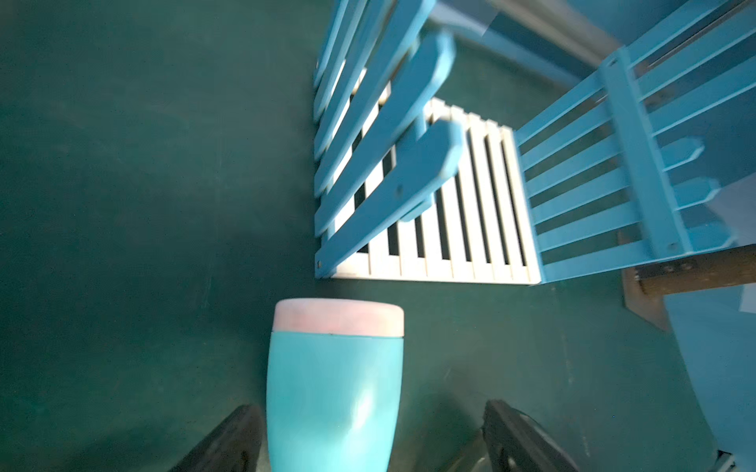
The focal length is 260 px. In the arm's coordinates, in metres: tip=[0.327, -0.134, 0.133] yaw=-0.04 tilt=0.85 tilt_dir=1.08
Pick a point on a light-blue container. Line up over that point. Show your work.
Light-blue container: at (337, 341)
Going straight down, the gripper lands at: (339, 387)
Offset right in the picture ~ -0.003 m
Offset up in the picture ~ 0.020 m
Picture right, in the arm's axes = (cos(yaw), sin(yaw)) = (cos(-0.04), sin(-0.04)) = (0.999, -0.040)
Picture up, in the arm's axes = (-sin(yaw), cos(yaw)) = (0.040, 0.999)
Move = offset right * picture right + offset up * picture up = -0.003 * (0.999, -0.040) + 0.020 * (0.040, 0.999) = (-0.002, 0.020) m
New position = tip + move = (0.327, -0.134) + (-0.002, 0.020) = (0.325, -0.114) m
Distance to move = sqrt((-0.002)**2 + 0.020**2) = 0.02010 m
Lined up before the move (within 0.02 m)? 0.02010 >= 0.02, so no
